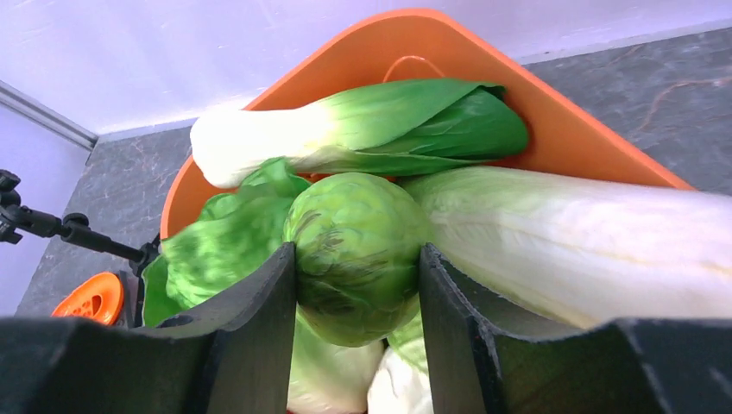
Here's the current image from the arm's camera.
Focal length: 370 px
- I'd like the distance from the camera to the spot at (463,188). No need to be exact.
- Approx. 23 centimeters
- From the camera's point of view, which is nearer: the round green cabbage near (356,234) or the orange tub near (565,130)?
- The round green cabbage
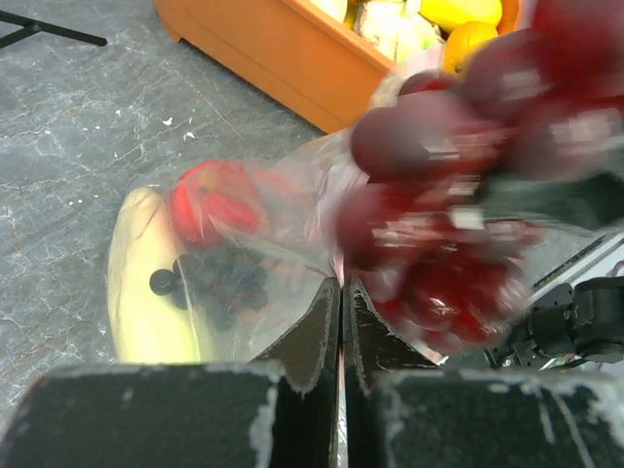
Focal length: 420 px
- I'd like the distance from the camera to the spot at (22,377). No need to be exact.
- Approx. 34 centimeters
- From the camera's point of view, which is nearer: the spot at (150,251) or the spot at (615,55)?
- The spot at (615,55)
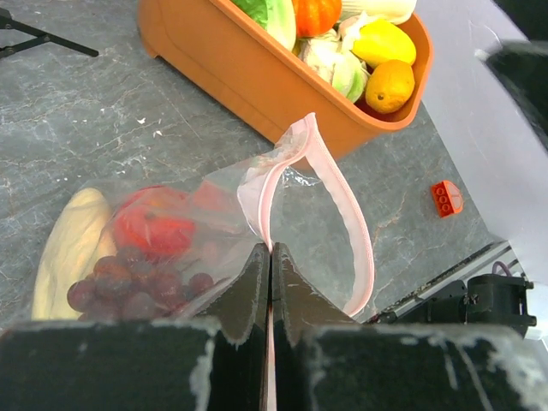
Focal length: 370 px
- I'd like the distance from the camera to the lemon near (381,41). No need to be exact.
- Approx. 50 centimeters
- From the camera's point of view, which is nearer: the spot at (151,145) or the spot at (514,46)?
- The spot at (514,46)
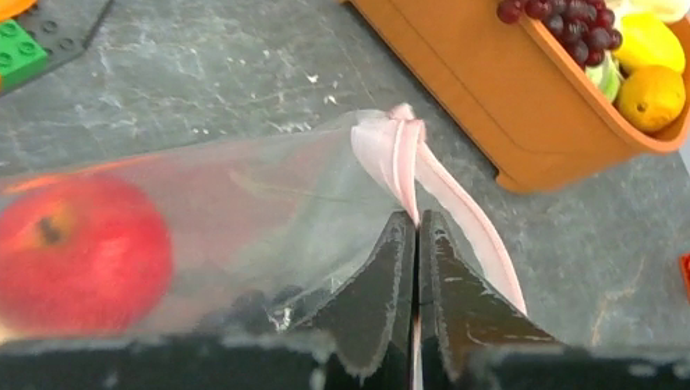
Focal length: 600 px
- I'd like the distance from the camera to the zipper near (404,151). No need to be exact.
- Approx. 14 centimeters
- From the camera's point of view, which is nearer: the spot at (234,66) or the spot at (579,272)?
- The spot at (234,66)
